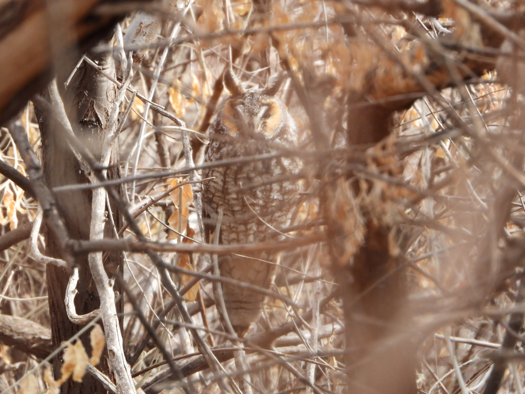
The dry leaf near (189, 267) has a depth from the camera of 0.840 metres.
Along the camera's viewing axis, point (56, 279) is 0.867 metres out.
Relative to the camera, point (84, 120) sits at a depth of 0.855 metres.
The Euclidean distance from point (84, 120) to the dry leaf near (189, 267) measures 0.212 metres.
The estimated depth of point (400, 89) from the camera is 0.599 metres.
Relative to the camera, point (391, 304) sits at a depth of 0.622 metres.
